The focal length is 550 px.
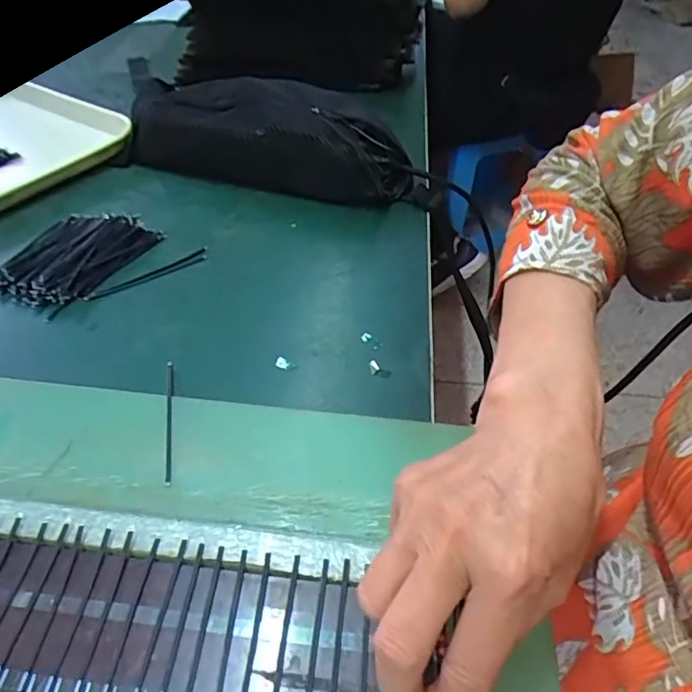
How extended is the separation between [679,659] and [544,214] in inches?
9.27

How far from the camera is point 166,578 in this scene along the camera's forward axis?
0.265 m

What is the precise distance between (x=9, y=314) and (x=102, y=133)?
0.905ft

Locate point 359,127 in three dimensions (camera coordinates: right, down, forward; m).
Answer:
(0.012, -0.200, 0.505)

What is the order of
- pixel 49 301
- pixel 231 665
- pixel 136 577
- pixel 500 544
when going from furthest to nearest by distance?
1. pixel 49 301
2. pixel 136 577
3. pixel 231 665
4. pixel 500 544

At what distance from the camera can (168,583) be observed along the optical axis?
263 mm

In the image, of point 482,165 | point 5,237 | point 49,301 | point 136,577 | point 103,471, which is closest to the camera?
point 136,577

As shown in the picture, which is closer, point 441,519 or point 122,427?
point 441,519

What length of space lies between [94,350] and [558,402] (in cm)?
28.4

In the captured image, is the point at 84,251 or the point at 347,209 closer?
the point at 84,251

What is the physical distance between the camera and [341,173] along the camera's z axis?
1.656 ft

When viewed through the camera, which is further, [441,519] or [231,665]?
[231,665]

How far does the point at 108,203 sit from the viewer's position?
49.9cm

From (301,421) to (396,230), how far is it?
229 mm

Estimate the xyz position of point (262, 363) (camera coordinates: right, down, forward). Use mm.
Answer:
(-55, 12, 366)

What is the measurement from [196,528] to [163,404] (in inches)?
3.53

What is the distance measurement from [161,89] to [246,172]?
0.378 ft

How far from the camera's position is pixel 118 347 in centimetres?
36.3

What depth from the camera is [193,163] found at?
0.517 metres

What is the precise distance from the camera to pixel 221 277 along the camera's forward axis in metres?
0.425

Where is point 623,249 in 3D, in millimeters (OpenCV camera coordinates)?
(163, -56, 324)

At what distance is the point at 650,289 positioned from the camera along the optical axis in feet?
1.151

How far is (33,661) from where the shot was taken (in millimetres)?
238
